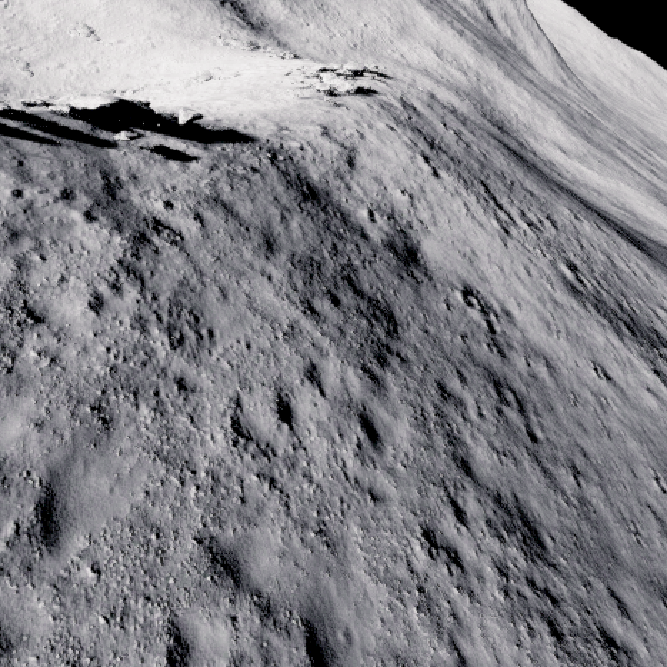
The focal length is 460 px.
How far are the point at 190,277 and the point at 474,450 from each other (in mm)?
7711

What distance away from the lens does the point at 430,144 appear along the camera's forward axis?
2682 centimetres

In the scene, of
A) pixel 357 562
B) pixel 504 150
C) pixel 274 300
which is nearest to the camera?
pixel 357 562

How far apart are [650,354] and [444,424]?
612 inches

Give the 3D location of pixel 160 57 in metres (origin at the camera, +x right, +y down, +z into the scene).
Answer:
(-19.17, -30.58, 48.98)

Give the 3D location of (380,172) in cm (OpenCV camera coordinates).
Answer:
(207, -720, 2005)

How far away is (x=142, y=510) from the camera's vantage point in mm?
6614

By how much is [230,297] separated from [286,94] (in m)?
22.8

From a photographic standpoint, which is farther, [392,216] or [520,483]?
[392,216]

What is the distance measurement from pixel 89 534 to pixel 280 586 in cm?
278

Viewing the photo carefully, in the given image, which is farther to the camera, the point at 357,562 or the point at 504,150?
the point at 504,150

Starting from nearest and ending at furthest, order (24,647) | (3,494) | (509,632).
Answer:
(24,647) < (3,494) < (509,632)

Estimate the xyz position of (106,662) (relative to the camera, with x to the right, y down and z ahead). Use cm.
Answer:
(-263, 379, 539)

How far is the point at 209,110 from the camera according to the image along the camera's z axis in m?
21.6

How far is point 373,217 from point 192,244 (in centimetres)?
783

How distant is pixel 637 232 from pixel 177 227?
6247 centimetres

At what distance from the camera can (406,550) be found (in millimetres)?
8359

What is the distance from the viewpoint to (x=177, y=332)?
8965mm

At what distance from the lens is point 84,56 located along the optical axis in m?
48.3

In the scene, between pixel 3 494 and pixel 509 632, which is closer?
pixel 3 494

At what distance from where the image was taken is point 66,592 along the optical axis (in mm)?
5607

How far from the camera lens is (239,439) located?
813 cm

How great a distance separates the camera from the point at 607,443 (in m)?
14.2
